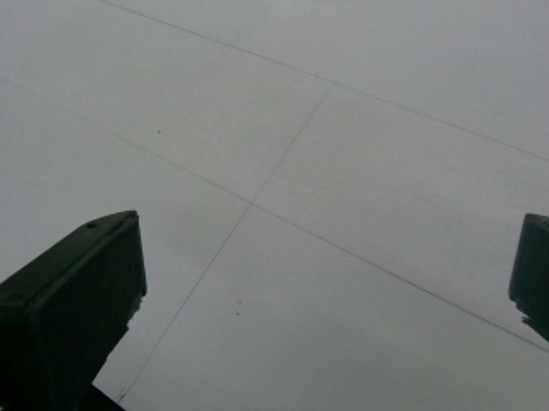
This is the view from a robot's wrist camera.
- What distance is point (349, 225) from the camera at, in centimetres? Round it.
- 19 cm or so.
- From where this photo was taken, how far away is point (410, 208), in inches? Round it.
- Estimated at 7 in.
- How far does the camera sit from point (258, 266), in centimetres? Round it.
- Close to 18 cm.
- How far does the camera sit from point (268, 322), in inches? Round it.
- Depth: 7 in.
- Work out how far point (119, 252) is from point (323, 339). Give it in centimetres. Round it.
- Just about 11 cm.
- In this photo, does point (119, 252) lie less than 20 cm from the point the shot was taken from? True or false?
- true
